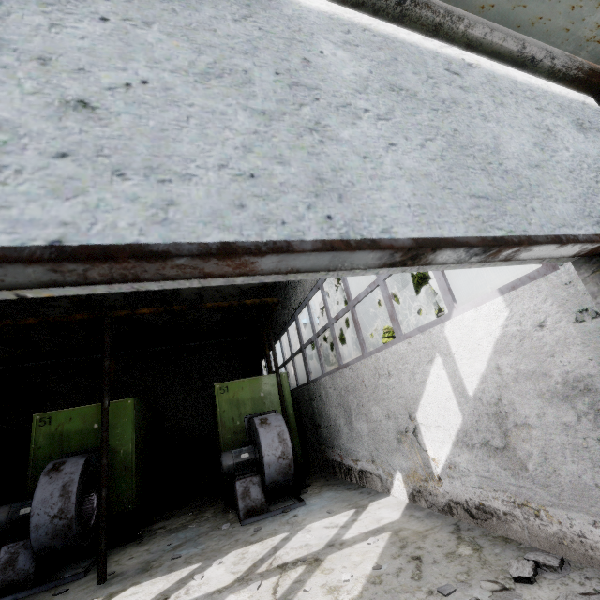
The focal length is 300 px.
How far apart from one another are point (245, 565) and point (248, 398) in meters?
4.10

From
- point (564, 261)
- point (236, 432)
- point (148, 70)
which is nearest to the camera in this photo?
point (148, 70)

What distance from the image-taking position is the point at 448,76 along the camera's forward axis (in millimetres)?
1111

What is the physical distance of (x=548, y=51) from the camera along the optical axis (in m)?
1.13

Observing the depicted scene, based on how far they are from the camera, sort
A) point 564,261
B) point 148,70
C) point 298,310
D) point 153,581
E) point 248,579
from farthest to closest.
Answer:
point 298,310, point 153,581, point 248,579, point 564,261, point 148,70

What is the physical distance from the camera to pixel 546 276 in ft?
9.61

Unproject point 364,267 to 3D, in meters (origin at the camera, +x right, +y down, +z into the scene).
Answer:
(0.16, -0.08, 0.77)

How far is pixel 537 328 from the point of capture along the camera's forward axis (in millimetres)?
3043

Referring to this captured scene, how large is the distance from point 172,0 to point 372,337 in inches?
563

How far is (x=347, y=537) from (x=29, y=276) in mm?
5437

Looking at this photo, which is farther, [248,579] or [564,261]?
[248,579]

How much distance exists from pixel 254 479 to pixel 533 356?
19.5ft

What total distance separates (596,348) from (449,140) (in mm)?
2832

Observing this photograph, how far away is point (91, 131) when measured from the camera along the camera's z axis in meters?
0.60

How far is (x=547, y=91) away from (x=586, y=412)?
2.82 m

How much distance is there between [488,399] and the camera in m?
3.63

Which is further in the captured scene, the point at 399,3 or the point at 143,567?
the point at 143,567

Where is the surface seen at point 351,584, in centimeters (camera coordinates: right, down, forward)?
(56, 313, 330)

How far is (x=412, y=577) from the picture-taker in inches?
126

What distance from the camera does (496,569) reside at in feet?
9.94

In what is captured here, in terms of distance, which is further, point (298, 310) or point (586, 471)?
point (298, 310)

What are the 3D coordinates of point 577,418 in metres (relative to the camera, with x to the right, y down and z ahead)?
(2.57, 1.10, 2.79)

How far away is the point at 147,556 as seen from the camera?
17.8 feet
